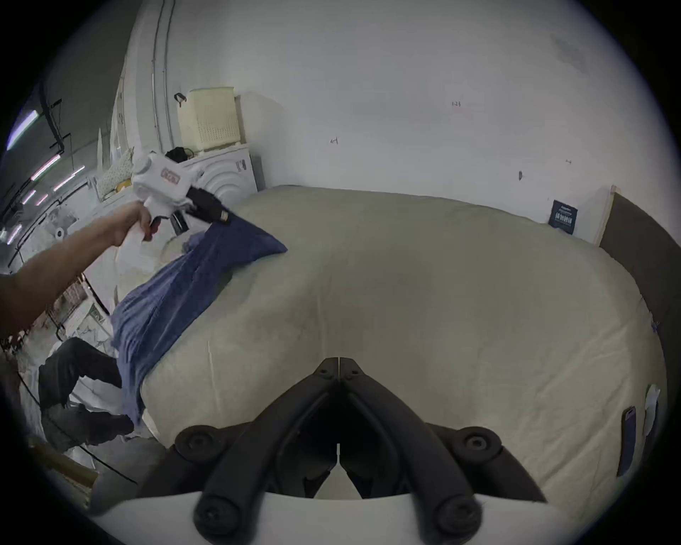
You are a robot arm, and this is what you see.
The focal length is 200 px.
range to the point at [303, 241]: 53.2 cm
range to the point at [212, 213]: 33.8 cm
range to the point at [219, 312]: 34.2 cm
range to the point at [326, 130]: 94.7 cm
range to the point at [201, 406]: 19.7 cm
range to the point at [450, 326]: 27.8 cm
